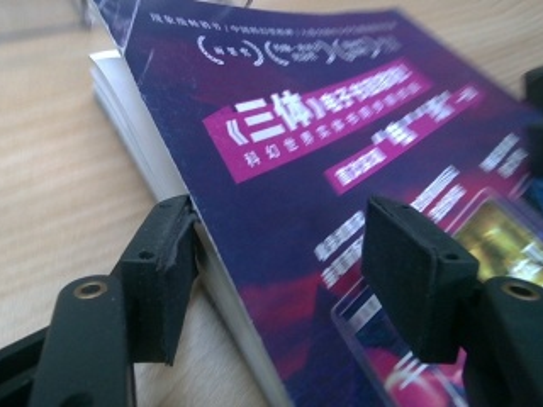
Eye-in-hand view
Is the spot at pixel (372, 389) at a shallower depth than the spot at pixel (440, 309)?
Options: Yes | No
No

How far from the spot at pixel (467, 50) is the spot at pixel (430, 267)?
Options: 12.4cm | 21.3cm
21.3cm

From the spot at pixel (367, 301), how far is the spot at pixel (372, 389)?
Options: 4.4cm | 2.4cm
2.4cm

How far does the spot at pixel (19, 94) sit from the spot at pixel (482, 160)?
Options: 37.4cm | 19.6cm
19.6cm

